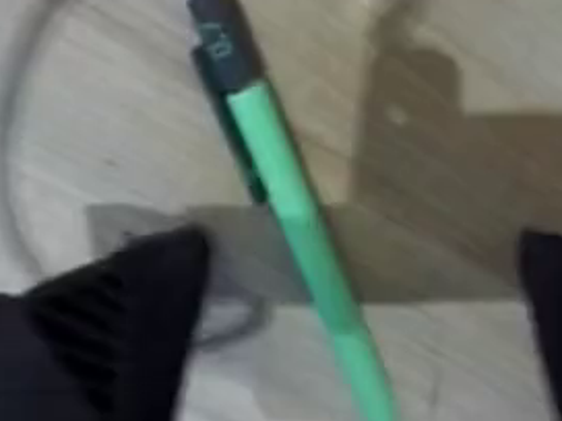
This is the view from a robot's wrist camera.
Please tell me the depth of the green pen at <290, 211> as seen from the camera.
~19.8 cm
The spot at pixel <96, 240> and the spot at pixel <360, 9>: which of them is farther from the lens?
the spot at pixel <96, 240>
i need the depth for the spot at pixel <246, 250>
~21.2 cm
Can you tell how far the spot at pixel <118, 48> is from the camera?
~19.2 cm
From the camera's point of view, is the spot at pixel <379, 349> more than 30 cm away?
no
